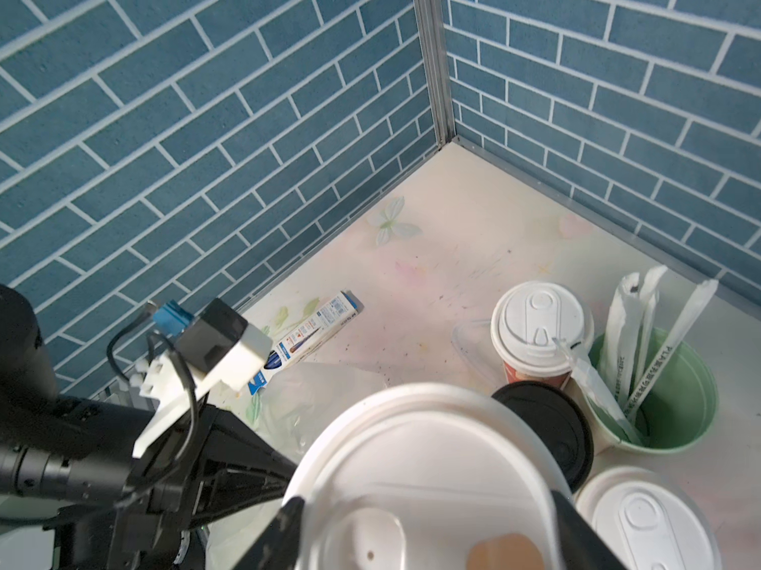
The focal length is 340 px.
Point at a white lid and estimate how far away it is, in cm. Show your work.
Position in the image: (538, 314)
Endpoints: (510, 366), (568, 290)
Size in the image = √((568 - 510)² + (366 - 290)²) = 96 px
Real size ≈ 8.5 cm
Depth = focal length × real size / size in the image = 340 × 8.5 / 96 = 30.1 cm
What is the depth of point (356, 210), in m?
0.739
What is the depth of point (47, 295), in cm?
46.0
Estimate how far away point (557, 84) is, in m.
0.496
